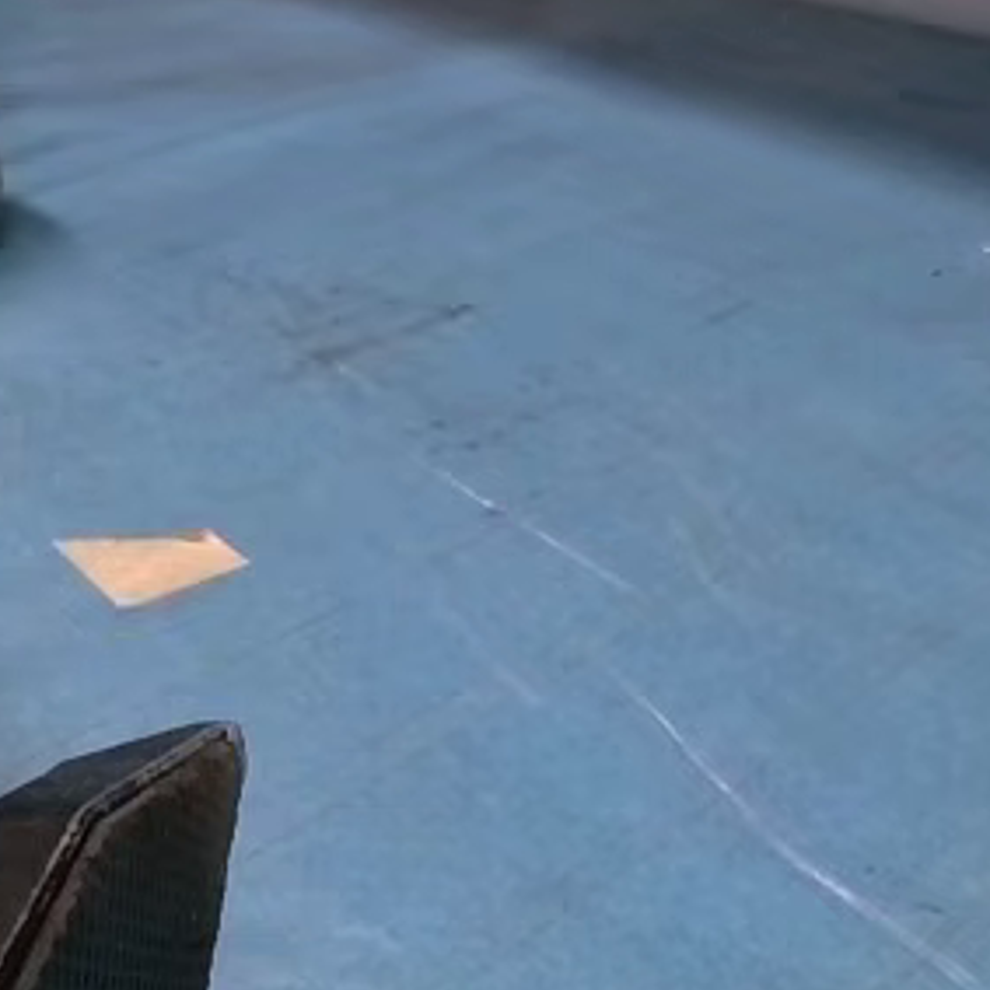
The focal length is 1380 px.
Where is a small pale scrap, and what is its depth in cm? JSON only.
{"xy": [131, 568], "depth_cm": 25.1}
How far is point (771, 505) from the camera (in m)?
0.26
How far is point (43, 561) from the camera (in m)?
0.25
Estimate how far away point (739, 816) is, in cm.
19.9
